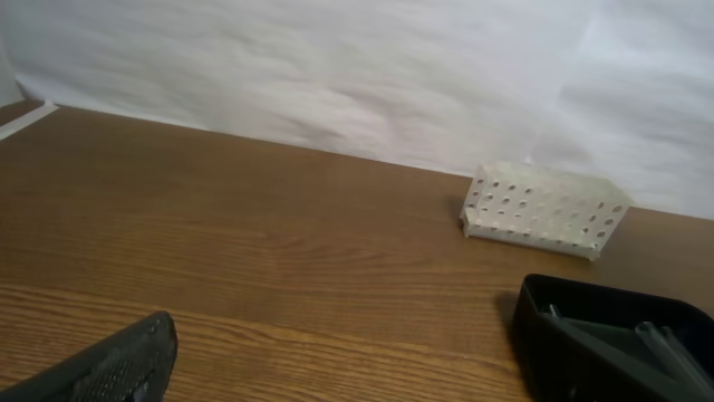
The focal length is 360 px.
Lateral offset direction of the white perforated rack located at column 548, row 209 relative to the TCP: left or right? right
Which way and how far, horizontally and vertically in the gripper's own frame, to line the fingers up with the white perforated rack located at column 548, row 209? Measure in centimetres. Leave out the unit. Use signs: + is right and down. [23.2, 14.1]
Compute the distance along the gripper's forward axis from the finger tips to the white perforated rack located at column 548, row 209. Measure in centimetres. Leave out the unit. 35.3
